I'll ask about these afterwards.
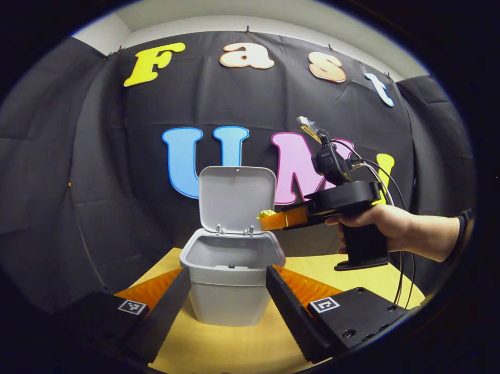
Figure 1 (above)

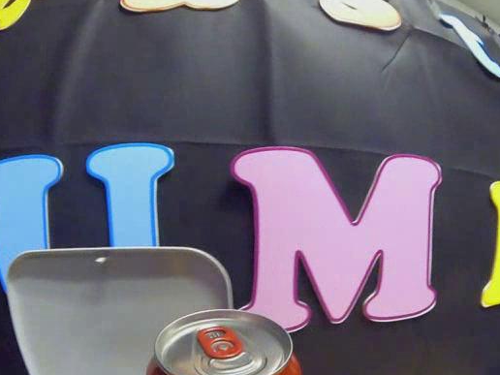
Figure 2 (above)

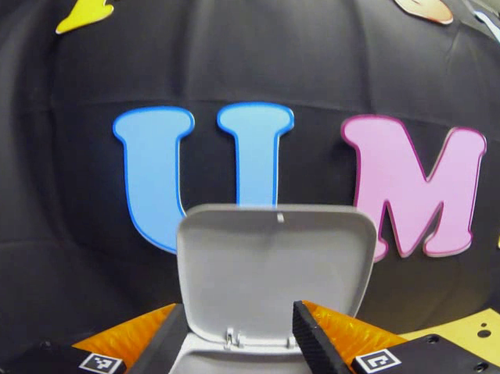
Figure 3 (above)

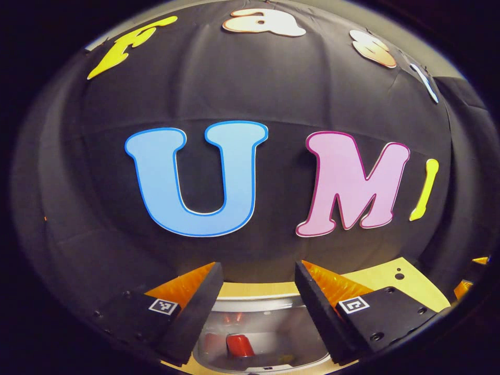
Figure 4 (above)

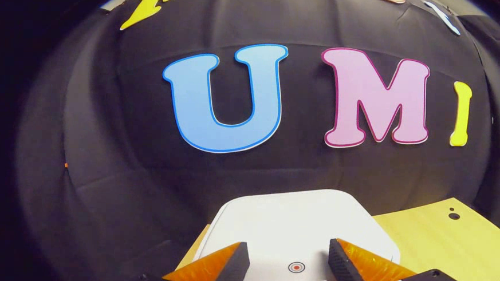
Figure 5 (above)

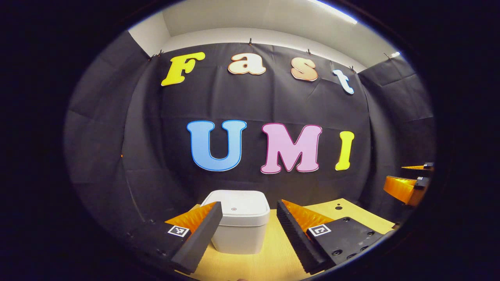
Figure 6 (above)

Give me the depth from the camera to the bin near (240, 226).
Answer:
28.4 cm
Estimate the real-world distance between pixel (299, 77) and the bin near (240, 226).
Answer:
91.7 cm
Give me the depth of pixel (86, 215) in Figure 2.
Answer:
41.5 cm
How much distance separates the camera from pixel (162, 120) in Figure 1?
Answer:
54.4 cm
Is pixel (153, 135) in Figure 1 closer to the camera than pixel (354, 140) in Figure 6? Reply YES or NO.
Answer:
YES
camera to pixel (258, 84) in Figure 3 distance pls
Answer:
41.2 cm
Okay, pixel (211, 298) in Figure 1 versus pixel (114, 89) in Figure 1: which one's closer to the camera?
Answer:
pixel (211, 298) in Figure 1
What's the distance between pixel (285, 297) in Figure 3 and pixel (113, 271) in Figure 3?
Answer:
45.1 cm
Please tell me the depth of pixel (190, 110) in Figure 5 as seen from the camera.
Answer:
46.4 cm
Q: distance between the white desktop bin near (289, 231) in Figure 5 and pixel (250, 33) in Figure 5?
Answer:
50.0 cm
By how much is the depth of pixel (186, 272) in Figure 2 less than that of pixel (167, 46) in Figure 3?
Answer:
17.7 cm
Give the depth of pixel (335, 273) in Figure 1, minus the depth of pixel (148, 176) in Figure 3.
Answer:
16.4 cm
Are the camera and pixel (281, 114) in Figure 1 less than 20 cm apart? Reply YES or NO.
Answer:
NO
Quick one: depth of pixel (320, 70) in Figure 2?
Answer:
50.8 cm
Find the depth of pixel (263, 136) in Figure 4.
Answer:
33.9 cm
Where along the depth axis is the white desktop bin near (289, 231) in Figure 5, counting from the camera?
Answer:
18.5 cm
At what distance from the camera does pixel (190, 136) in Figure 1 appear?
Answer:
56.8 cm
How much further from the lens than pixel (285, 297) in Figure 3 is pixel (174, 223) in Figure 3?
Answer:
20.5 cm
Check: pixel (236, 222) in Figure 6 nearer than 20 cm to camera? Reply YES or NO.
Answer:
NO
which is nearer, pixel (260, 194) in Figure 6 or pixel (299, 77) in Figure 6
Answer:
pixel (260, 194) in Figure 6
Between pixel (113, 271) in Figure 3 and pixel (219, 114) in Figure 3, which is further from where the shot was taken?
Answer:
pixel (113, 271) in Figure 3
